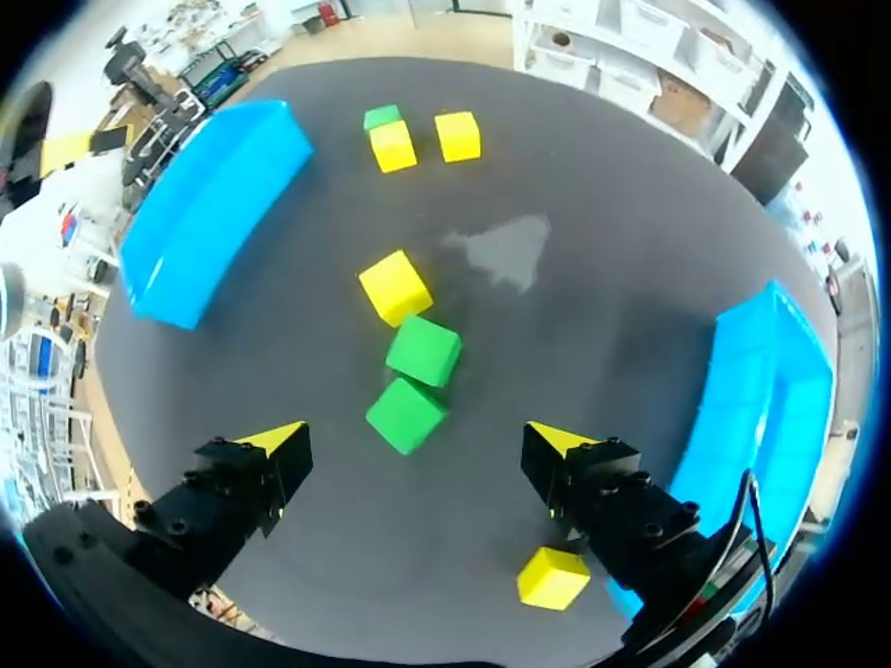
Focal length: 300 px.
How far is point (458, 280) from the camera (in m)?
0.18
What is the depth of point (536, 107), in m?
0.22
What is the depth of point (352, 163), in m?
0.23
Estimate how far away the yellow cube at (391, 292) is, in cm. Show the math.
Real size ~ 2.9 cm
Edges: (373, 304), (418, 276)
Size in pixels = sqrt((418 - 373)**2 + (304 - 276)**2) = 53 px
Depth = focal length * real size / size in pixels = 300 * 2.9 / 53 = 16.4 cm
